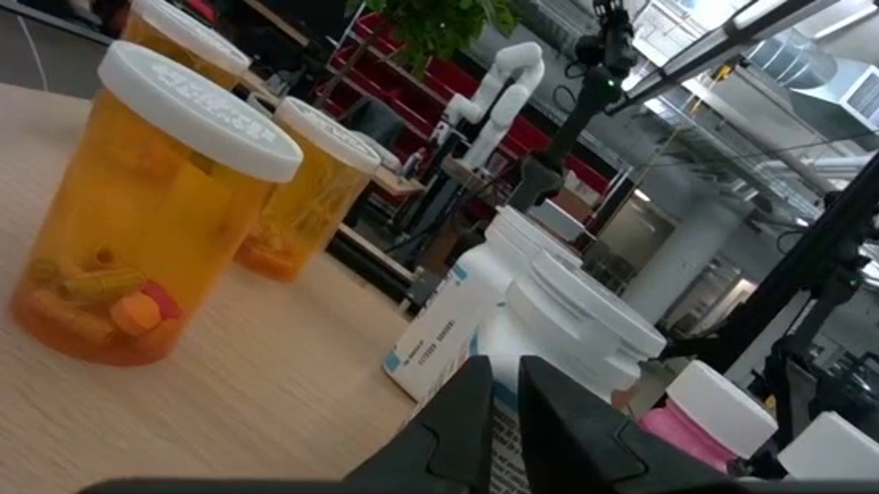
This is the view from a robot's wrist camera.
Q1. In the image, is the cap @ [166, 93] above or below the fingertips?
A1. Above

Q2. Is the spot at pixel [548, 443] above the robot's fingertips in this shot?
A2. No

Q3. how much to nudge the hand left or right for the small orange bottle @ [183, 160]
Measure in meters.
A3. 0.070 m to the left

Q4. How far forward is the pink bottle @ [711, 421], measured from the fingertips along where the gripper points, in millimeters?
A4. About 83 mm

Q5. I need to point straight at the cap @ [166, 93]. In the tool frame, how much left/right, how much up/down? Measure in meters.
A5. 0.070 m to the left, 0.058 m up

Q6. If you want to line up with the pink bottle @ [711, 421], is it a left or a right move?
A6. Right

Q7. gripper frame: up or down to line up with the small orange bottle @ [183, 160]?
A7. Up

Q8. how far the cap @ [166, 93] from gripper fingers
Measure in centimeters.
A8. About 9.1 cm

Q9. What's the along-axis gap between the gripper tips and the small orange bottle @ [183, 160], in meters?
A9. About 0.016 m

